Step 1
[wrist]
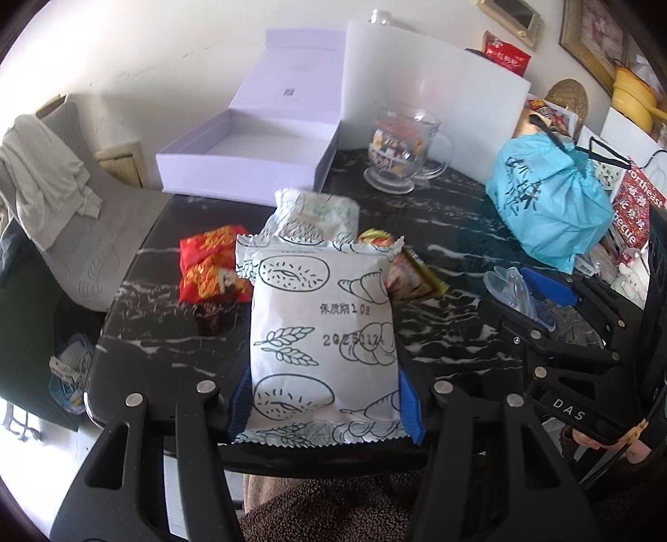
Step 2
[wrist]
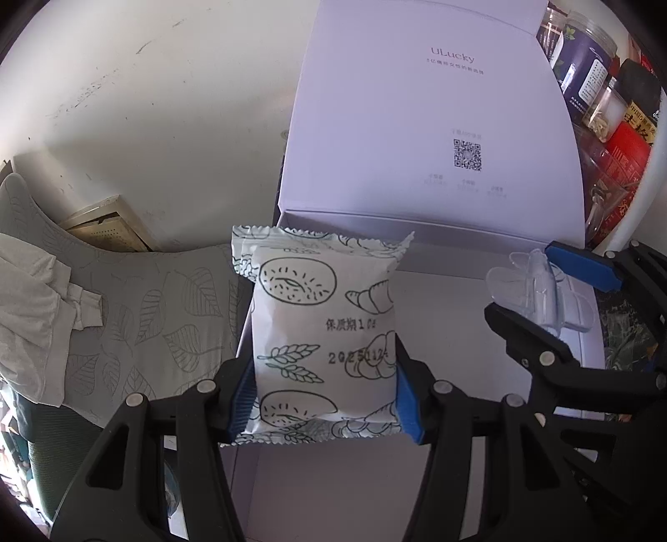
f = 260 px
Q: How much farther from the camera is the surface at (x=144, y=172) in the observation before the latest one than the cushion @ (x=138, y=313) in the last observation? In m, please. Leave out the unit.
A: 0.272
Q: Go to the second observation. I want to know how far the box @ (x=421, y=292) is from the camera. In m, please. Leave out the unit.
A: 0.174
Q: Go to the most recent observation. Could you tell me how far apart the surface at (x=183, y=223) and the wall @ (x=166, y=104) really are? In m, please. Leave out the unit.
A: 0.316
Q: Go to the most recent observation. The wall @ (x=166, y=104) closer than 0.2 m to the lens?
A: no
